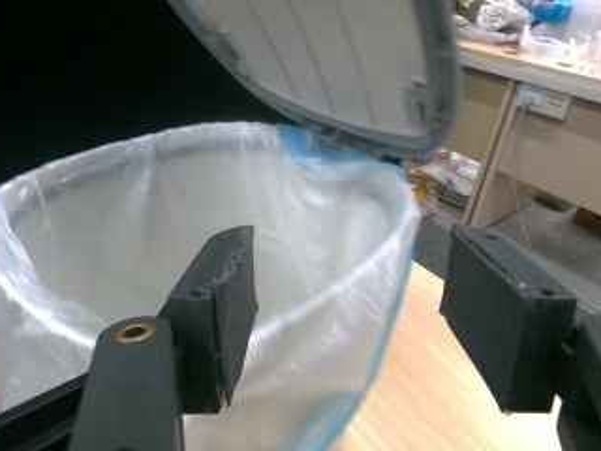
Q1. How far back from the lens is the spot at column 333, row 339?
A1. About 16.2 cm

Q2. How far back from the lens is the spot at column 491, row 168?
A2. About 156.5 cm

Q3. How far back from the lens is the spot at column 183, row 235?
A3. About 32.4 cm

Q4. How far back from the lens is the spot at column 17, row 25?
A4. About 70.6 cm

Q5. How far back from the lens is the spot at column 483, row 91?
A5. About 148.1 cm

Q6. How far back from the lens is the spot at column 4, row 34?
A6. About 70.6 cm

